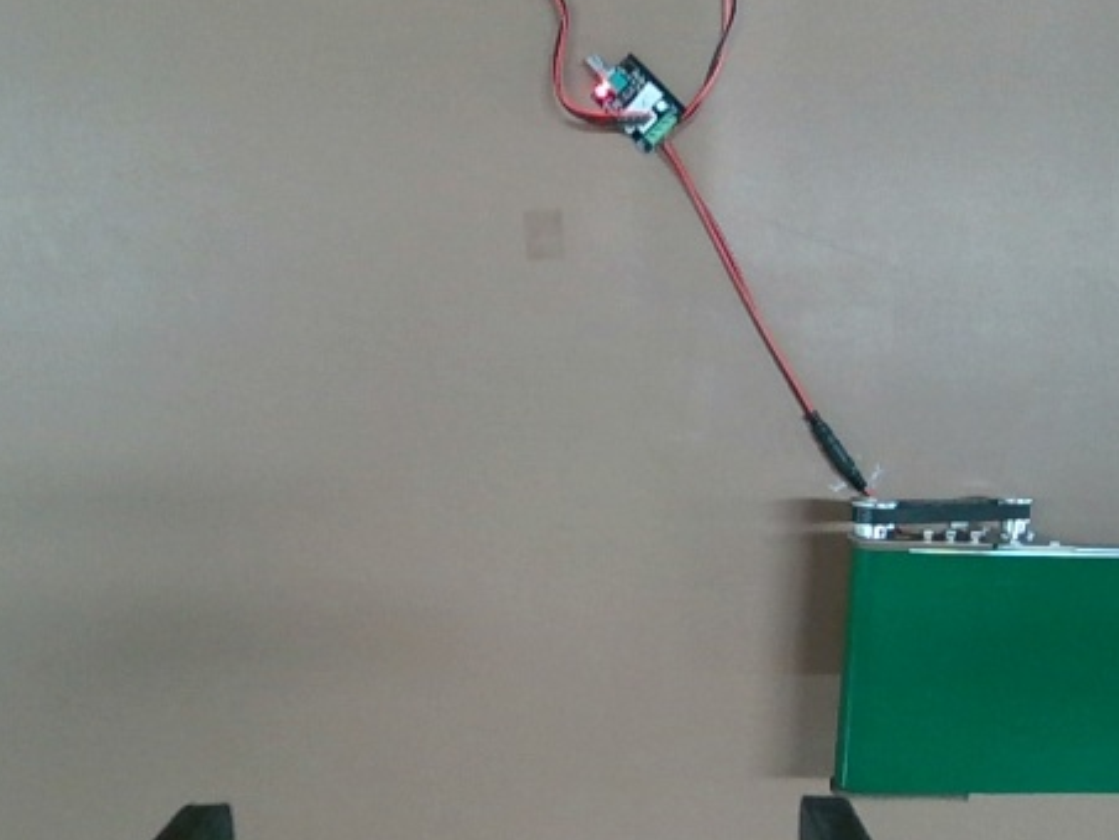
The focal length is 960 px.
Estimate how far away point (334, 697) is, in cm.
61.8
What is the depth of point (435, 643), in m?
0.617
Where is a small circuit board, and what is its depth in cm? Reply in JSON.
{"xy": [628, 90], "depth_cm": 57.4}
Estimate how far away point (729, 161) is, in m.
0.589
